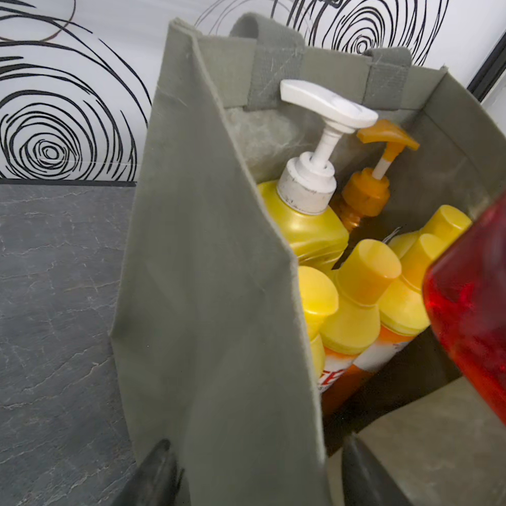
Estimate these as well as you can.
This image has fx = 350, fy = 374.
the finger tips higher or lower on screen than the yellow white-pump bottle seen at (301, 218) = lower
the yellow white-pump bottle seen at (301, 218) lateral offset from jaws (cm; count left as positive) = -2.8
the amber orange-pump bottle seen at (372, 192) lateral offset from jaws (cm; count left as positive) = -9.2
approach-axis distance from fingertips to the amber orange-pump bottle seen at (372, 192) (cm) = 20.4
